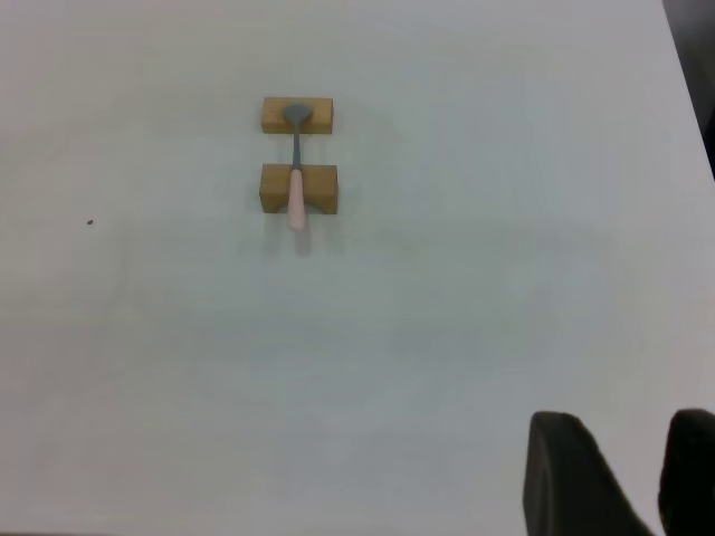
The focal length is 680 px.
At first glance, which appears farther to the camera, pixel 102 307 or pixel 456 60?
pixel 456 60

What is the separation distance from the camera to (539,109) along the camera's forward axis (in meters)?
0.60

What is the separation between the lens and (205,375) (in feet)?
1.59

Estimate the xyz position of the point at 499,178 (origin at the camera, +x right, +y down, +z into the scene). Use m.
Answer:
(0.123, -0.080, 0.568)

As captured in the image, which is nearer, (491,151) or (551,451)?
(551,451)

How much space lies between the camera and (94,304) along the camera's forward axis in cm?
51.1

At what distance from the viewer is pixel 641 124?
596 millimetres

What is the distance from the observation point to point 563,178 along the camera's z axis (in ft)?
1.86

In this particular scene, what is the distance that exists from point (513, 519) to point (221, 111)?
0.40 meters

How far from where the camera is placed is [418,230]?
0.54m

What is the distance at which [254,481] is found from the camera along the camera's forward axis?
0.45m

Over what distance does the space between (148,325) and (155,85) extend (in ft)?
0.77

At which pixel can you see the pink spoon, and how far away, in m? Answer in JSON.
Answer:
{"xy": [296, 179], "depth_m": 0.534}

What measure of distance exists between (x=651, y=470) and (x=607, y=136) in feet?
0.93

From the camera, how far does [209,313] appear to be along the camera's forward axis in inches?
20.01

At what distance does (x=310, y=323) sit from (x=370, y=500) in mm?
134

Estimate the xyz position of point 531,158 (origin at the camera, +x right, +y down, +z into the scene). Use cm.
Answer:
(15.2, -9.8, 57.8)
